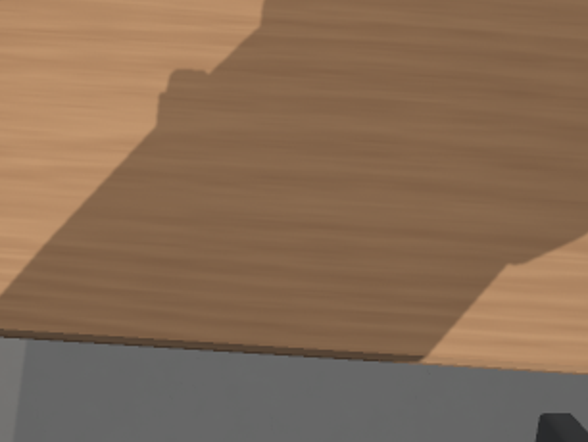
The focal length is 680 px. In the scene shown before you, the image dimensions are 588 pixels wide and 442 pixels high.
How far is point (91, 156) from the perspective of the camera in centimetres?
23.0

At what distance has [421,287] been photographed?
222mm

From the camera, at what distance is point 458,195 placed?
22.9cm

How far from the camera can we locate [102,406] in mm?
1091

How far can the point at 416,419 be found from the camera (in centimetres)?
109.7

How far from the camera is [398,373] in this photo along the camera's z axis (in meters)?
1.113

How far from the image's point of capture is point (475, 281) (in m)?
0.223

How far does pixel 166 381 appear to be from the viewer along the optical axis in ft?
3.615

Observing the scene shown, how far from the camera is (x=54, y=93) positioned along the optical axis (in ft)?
0.769
